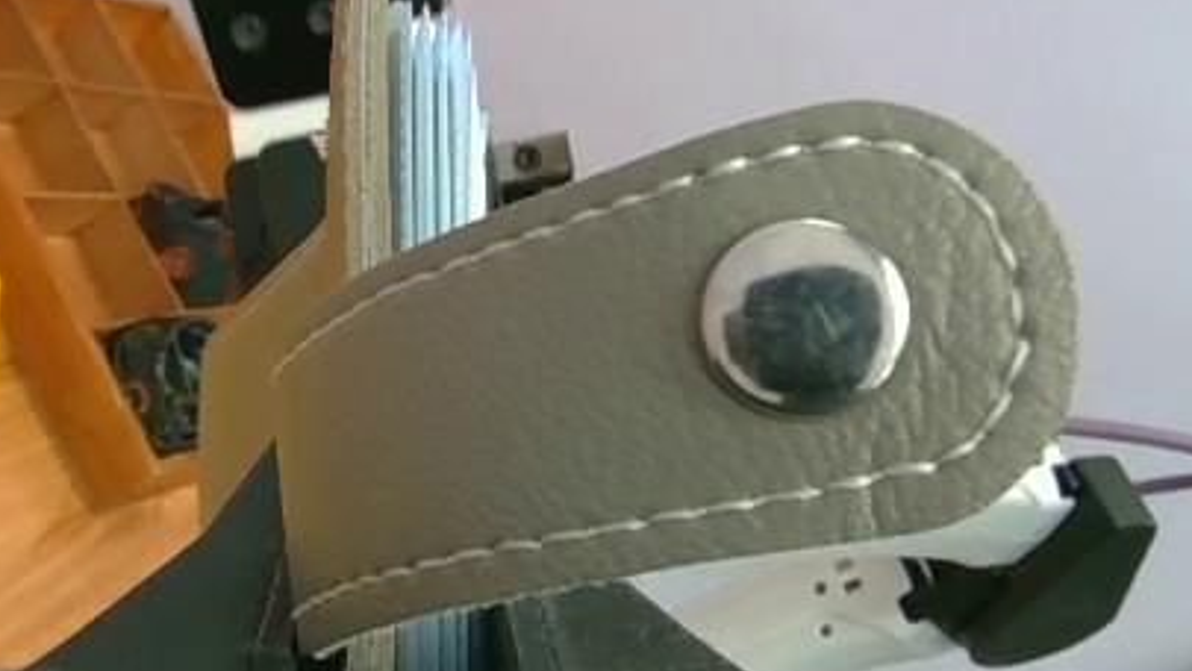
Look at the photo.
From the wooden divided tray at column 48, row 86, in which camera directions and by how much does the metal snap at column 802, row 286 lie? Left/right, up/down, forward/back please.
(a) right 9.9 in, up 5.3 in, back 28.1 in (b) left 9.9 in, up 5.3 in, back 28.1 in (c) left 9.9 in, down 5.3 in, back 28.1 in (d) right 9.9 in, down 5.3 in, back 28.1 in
d
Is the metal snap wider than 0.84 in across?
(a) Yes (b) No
b
